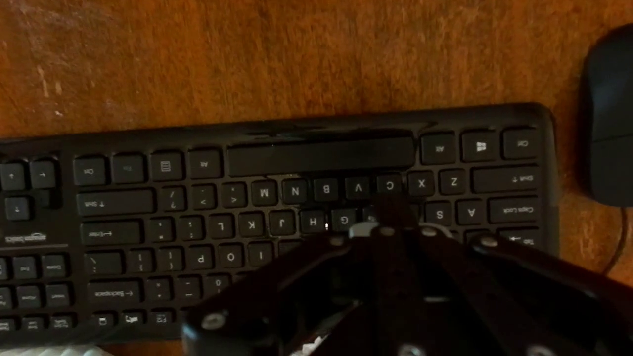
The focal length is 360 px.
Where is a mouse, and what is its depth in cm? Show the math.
Location: (613, 118)
Edges: (606, 35), (606, 204)
Size in pixels = 204 - 35 = 169 px
Actual size ~ 9.9 cm
Depth = focal length * actual size / size in pixels = 360 * 9.9 / 169 = 21.1 cm
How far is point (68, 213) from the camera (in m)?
0.227
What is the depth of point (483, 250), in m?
0.115
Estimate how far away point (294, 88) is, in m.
0.227
